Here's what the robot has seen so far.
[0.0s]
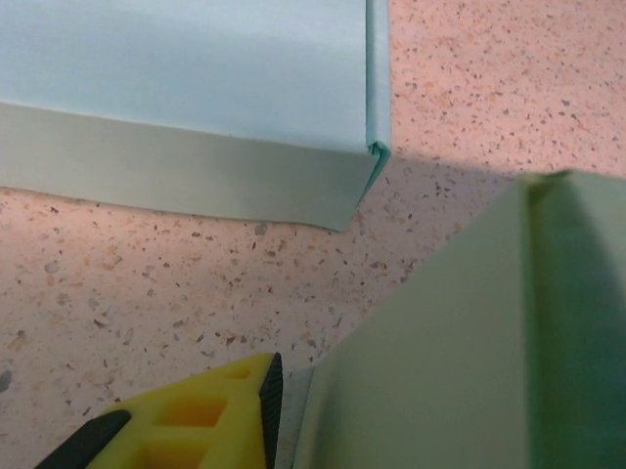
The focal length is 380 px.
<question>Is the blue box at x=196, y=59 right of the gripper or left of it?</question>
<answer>left</answer>
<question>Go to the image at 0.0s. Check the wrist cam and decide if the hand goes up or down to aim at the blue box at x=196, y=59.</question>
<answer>up</answer>
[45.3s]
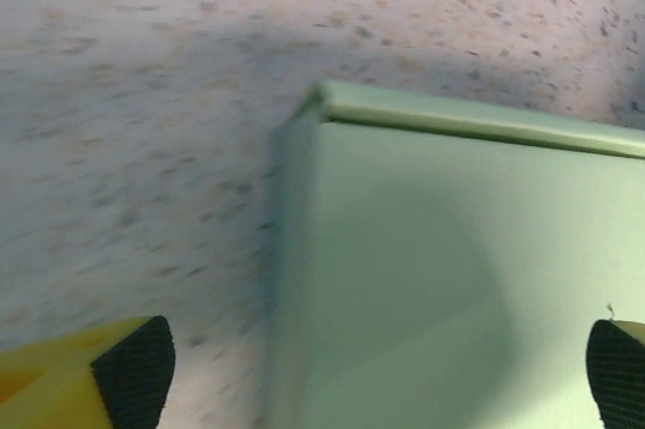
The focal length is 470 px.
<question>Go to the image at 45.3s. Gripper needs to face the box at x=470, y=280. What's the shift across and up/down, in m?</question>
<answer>right by 0.02 m; up by 0.00 m</answer>
